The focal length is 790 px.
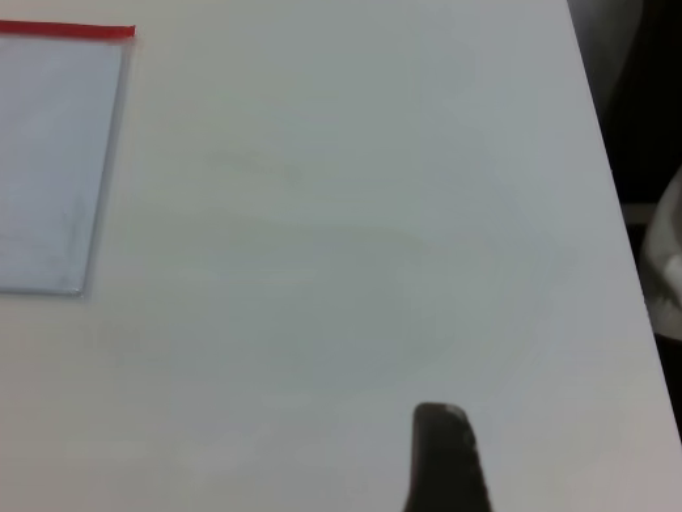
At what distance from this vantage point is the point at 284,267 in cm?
53.4

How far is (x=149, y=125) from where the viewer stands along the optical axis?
0.578 m

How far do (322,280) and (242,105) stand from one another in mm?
160

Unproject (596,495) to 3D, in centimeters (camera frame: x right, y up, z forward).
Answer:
(15.0, -14.1, 48.3)

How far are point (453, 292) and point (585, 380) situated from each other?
9.9cm

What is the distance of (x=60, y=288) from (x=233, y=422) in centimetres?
14.2

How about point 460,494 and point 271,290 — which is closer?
point 460,494

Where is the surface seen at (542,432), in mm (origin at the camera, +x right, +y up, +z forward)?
(123, -108, 499)

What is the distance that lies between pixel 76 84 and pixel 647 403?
0.454m

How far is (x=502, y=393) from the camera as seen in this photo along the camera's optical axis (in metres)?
0.508

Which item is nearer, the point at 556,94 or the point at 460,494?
the point at 460,494

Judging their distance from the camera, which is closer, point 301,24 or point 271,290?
point 271,290

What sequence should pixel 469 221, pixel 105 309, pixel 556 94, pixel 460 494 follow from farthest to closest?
1. pixel 556 94
2. pixel 469 221
3. pixel 105 309
4. pixel 460 494

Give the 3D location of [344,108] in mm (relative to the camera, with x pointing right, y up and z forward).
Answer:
(3, 114, 610)

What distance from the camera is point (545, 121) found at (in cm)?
63.0

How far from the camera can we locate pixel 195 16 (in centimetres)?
63.9

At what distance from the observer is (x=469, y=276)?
549 mm

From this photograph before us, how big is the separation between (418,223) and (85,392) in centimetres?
25.0

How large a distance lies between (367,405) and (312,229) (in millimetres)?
130

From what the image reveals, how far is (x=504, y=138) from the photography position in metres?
0.616

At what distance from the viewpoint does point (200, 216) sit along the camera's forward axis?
1.787 ft

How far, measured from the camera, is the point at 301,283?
0.529 meters

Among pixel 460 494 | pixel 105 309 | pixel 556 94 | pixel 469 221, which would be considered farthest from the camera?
pixel 556 94
